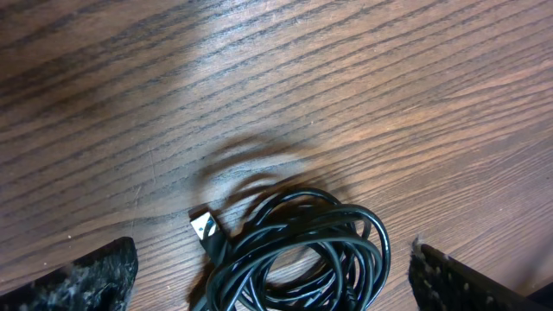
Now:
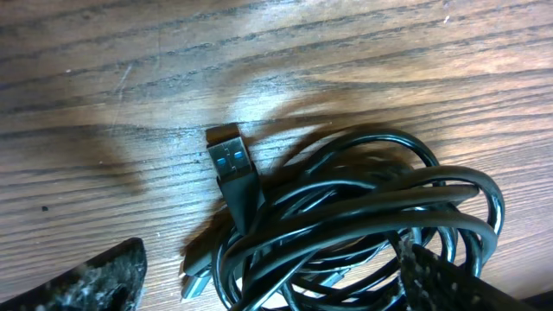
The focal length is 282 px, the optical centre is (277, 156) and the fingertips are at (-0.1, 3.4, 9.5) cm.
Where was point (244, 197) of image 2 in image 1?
[218, 248]
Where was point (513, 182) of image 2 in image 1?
[425, 200]
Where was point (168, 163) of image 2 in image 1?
[168, 236]
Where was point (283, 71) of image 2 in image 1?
[226, 170]
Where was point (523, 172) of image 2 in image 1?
[427, 192]
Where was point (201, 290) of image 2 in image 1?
out of view
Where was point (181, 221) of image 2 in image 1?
[182, 274]
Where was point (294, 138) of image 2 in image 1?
[244, 205]
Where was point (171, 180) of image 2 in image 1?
[172, 246]
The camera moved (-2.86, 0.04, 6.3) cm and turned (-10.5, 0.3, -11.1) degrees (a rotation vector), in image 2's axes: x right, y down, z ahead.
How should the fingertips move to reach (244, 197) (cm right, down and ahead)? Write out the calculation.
In image 1: (218, 248)
Lens distortion: small
Without the rotation = (218, 248) rotated by (10.5, -0.3, 11.1) degrees = (208, 181)
Shift in x = 208 - 244 = -36 px
Pixels from centre = 208 - 277 = -69 px
Depth = (focal length × move right - pixels from centre × move ahead) / shift = (282 × (-2.86) - (-69) × 6.3) / (-36) = (-806.52 - (-434.7)) / (-36) = -371.82 / (-36) = 10.3 cm
Right of the camera = (x - centre x) × depth / focal length = (244 - 277) × 10.3 / 282 = -1.2 cm
Down from the camera = (y - centre y) × depth / focal length = (197 - 156) × 10.3 / 282 = 1.5 cm
From the fingertips = (right, down, depth) - fingertips = (-1.2, 1.5, 10.3) - (-0.1, 3.4, 9.5) = (-1.1, -1.9, 0.8) cm
If I closed now, would that point be between the fingertips? no
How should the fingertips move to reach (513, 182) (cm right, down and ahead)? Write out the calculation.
In image 1: (425, 200)
Lens distortion: small
Without the rotation = (425, 200) rotated by (10.5, -0.3, 11.1) degrees = (414, 175)
Shift in x = 414 - 513 = -99 px
Pixels from centre = 414 - 277 = 137 px
Depth = (focal length × move right - pixels from centre × move ahead) / shift = (282 × (-2.86) - 137 × 6.3) / (-99) = (-806.52 - 863.1) / (-99) = -1669.62 / (-99) = 16.9 cm
Right of the camera ≈ 14.4 cm
Down from the camera ≈ 1.6 cm
From the fingertips = (right, down, depth) - fingertips = (14.4, 1.6, 16.9) - (-0.1, 3.4, 9.5) = (14.5, -1.8, 7.4) cm
If I closed now, would that point be between the fingertips? no
